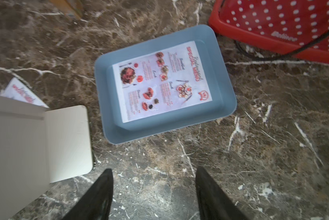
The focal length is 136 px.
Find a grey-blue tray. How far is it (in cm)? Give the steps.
Pixel: (107, 103)
Edges: (98, 102), (225, 67)
Apparent span = √((225 - 98)² + (102 - 67)²) = 132 px
Physical span ≈ 27.3 cm
Depth = focal length · physical span / apparent span = 136 · 27.3 / 132 = 28.1 cm
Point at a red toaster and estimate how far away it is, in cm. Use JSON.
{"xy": [286, 12], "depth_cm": 21.5}
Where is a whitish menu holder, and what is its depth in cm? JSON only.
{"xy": [2, 141], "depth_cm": 20.2}
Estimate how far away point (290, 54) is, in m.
0.239
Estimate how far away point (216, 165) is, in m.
0.283
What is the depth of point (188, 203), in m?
0.279
